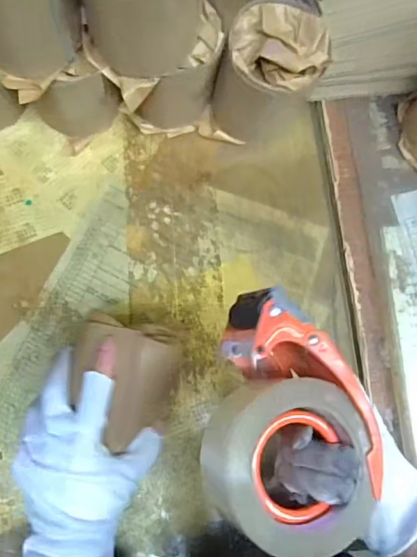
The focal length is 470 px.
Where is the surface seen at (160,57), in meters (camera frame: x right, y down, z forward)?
(-0.044, -0.192, 0.430)

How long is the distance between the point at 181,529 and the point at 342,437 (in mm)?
222

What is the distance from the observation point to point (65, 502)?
1.076 feet

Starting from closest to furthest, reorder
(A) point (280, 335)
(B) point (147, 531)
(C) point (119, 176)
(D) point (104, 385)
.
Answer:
(A) point (280, 335), (D) point (104, 385), (B) point (147, 531), (C) point (119, 176)

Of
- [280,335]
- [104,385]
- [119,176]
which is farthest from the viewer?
[119,176]

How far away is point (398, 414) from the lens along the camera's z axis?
0.498 metres

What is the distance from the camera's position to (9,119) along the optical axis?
1.649 ft

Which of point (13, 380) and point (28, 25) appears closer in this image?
point (28, 25)

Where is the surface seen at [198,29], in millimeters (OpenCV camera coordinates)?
(-11, -223, 448)

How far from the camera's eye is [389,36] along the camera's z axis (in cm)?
55.5

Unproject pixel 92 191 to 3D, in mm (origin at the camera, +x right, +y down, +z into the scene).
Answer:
(-125, -91, 503)

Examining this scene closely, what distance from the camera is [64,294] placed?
0.483m

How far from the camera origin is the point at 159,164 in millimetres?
524

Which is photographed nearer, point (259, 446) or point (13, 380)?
point (259, 446)

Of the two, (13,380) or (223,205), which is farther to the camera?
(223,205)

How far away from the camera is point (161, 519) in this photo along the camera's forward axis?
445 millimetres

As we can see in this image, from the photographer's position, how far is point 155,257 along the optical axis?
499 millimetres

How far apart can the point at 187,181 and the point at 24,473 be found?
1.094 ft

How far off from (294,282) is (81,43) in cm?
30.7

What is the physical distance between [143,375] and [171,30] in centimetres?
28.6

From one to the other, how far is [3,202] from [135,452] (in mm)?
298

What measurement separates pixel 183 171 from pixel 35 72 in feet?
0.575

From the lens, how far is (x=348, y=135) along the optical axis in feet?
1.865
